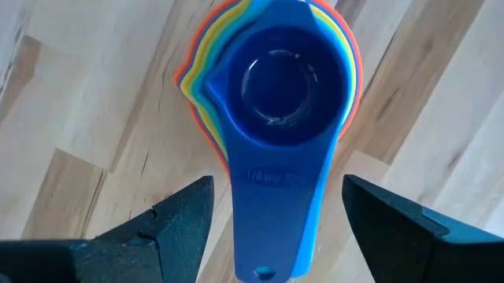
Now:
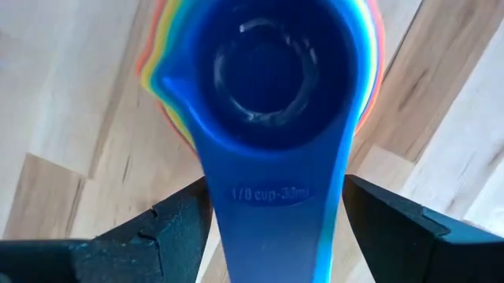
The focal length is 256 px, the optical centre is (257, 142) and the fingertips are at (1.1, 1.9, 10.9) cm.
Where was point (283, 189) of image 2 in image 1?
[285, 175]
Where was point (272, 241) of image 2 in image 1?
[272, 215]
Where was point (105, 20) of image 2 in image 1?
[136, 37]
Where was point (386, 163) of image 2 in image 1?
[366, 164]
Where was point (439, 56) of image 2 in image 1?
[408, 78]
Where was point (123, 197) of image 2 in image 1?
[140, 190]
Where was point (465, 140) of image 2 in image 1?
[429, 147]
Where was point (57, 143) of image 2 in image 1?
[84, 141]
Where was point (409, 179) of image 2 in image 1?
[384, 178]
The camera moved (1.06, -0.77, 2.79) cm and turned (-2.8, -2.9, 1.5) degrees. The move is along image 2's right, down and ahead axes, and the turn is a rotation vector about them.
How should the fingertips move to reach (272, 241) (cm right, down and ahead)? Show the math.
Same point in image 1: (272, 215)
Lens distortion: small
With the camera's turn undone = (272, 215) rotated by (2.8, 2.9, -1.5) degrees = (287, 201)
Disparity in y = 201 - 241 = -40 px
Pixels from centre = 201 - 142 = 59 px
Depth = (focal length * move down - pixels from centre * move ahead) / disparity = (256 * (-0.77) - 59 * 2.79) / (-40) = (-197.12 - 164.61) / (-40) = -361.73 / (-40) = 9.0 cm
Right of the camera = (x - centre x) * depth / focal length = (272 - 257) * 9.0 / 256 = 0.5 cm
Down from the camera = (y - centre y) * depth / focal length = (241 - 142) * 9.0 / 256 = 3.5 cm
Offset = (right, down, depth) - fingertips = (0.5, 3.5, 9.0) - (1.1, 1.9, 10.9) = (-0.6, 1.6, -1.9) cm
If I closed now, would that point be between the fingertips? yes
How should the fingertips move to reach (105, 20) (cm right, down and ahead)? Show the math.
Same point in image 1: (136, 37)
Lens distortion: small
With the camera's turn undone = (136, 37) rotated by (2.8, 2.9, -1.5) degrees = (146, 28)
Disparity in x = 146 - 105 = 41 px
Pixels from centre = 146 - 257 = -111 px
Depth = (focal length * move right - pixels from centre * move ahead) / disparity = (256 * 1.06 - (-111) * 2.79) / 41 = (271.36 - (-309.69)) / 41 = 581.05 / 41 = 14.2 cm
Right of the camera: about -8.6 cm
Down from the camera: about -6.8 cm
Offset = (right, down, depth) - fingertips = (-8.6, -6.8, 14.2) - (1.1, 1.9, 10.9) = (-9.7, -8.7, 3.3) cm
If I closed now, would that point be between the fingertips? no
